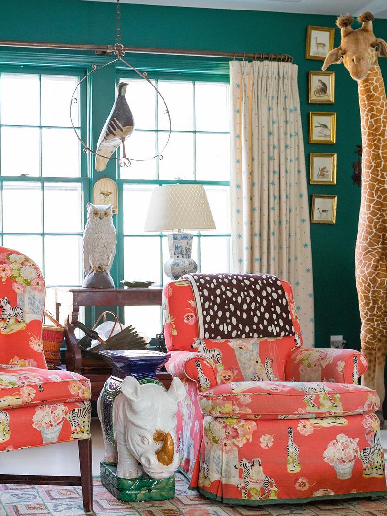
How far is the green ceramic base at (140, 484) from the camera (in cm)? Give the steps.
Edge pixels: (100, 479), (175, 493)
Actual size: about 30.6 cm
Size in the image = sqrt((175 - 100)^2 + (493 - 479)^2) = 76 px
Focal length: about 680 px
Distance = focal length * actual size / size in the image = 680 * 30.6 / 76 = 273.8 cm
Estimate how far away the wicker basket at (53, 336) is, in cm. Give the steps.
Edge pixels: (50, 313), (50, 368)
Actual size: about 34.1 cm
Size in the image = 368 - 313 = 55 px
Distance = focal length * actual size / size in the image = 680 * 34.1 / 55 = 421.6 cm
